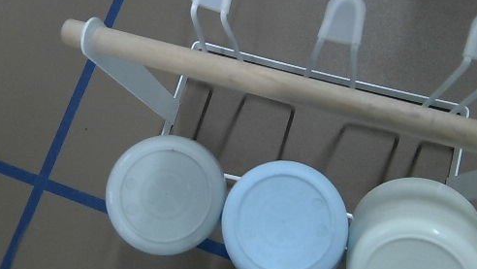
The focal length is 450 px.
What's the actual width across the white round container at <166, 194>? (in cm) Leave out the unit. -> 5.6
